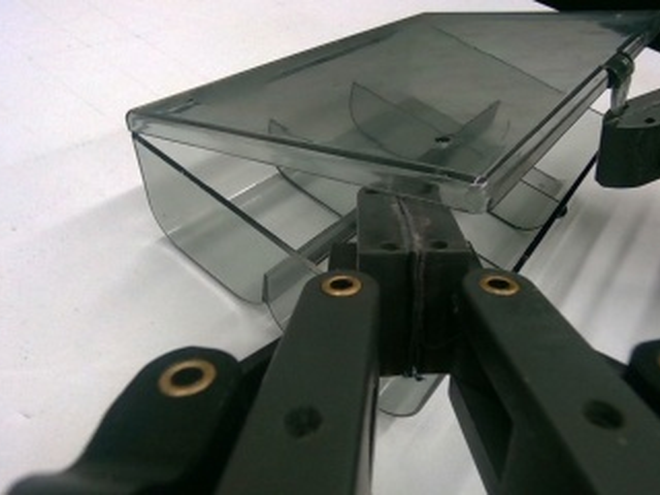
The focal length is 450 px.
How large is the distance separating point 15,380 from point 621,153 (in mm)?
192

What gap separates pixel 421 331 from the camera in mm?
84

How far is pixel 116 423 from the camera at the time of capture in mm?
55

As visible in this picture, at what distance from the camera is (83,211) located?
0.597 feet

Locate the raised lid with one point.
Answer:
(399, 93)

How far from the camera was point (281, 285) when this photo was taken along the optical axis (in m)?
0.145

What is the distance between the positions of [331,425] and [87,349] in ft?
0.397

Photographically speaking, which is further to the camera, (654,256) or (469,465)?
(654,256)

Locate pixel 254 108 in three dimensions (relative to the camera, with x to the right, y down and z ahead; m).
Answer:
(-0.024, -0.046, 0.150)

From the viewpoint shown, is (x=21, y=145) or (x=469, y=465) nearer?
(x=469, y=465)

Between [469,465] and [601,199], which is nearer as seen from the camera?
[469,465]

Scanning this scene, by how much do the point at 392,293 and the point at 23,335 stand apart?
0.406ft

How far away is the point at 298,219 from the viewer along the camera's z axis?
192mm

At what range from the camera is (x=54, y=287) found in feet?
0.518

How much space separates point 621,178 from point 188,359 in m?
0.137

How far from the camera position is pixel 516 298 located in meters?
0.071

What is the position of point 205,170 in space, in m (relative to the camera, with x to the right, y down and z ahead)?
(-0.050, -0.031, 0.185)

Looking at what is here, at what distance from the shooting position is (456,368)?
8.4 centimetres
